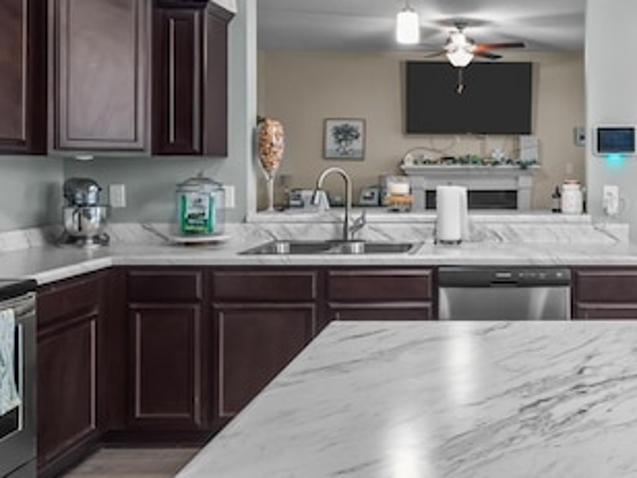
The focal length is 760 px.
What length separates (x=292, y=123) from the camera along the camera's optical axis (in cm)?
930

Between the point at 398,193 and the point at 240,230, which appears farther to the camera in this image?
the point at 398,193

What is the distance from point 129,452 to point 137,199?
1266mm

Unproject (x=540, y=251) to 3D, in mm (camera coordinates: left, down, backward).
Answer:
(-1055, 58, -3494)

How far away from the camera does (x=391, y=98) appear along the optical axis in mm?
9111

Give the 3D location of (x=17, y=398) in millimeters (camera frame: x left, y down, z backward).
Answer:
(962, 508, -2644)

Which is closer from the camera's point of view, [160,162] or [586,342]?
[586,342]

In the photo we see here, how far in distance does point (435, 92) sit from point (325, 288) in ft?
19.2

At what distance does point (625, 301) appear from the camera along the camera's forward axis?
3311 mm

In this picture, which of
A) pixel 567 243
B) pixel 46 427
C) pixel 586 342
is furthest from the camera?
pixel 567 243

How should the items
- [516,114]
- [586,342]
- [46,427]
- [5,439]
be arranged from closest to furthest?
[586,342]
[5,439]
[46,427]
[516,114]

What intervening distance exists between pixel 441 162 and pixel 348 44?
177cm

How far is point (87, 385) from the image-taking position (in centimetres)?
341

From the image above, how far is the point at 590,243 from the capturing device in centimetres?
377

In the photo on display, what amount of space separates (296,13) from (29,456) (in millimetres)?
5050

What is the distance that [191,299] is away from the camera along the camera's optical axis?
357 centimetres

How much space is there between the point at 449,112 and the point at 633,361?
7688 mm

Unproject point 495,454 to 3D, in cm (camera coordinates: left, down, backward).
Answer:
(-23, 28, -100)

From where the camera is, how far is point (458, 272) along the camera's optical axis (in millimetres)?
3390

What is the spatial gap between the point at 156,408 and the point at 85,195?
1089 mm

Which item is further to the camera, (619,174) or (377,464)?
(619,174)

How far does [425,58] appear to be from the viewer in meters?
8.91

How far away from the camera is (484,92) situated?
28.8 feet
